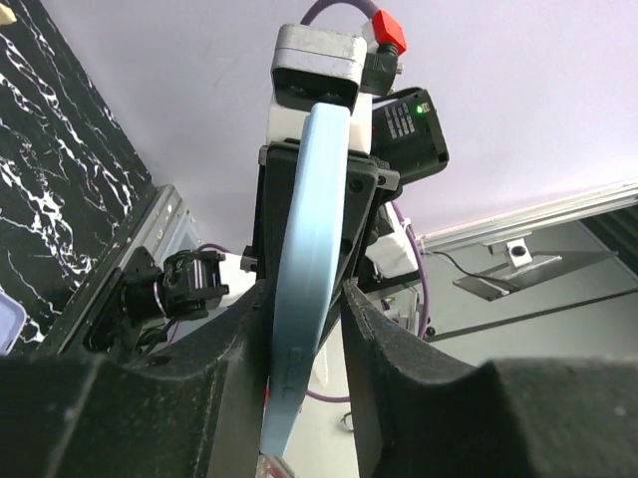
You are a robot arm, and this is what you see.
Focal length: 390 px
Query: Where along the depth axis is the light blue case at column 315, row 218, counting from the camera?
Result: 94 mm
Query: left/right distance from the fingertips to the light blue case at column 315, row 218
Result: 3 mm right
